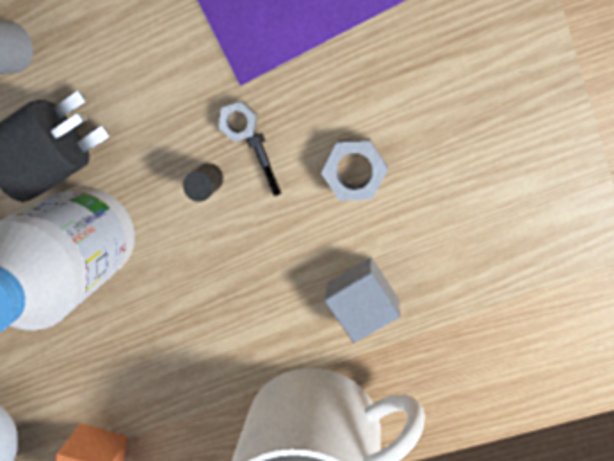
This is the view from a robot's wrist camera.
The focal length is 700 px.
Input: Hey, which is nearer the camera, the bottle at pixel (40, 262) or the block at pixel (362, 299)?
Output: The bottle is closer.
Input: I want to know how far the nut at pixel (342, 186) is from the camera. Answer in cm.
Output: Somewhere near 39.5 cm.
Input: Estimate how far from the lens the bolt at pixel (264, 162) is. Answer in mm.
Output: 405 mm.
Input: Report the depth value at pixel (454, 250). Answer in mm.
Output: It's about 415 mm away.
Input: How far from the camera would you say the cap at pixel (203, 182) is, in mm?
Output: Looks like 389 mm.
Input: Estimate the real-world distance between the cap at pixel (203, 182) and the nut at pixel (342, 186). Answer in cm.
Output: I'd say 7.7 cm.
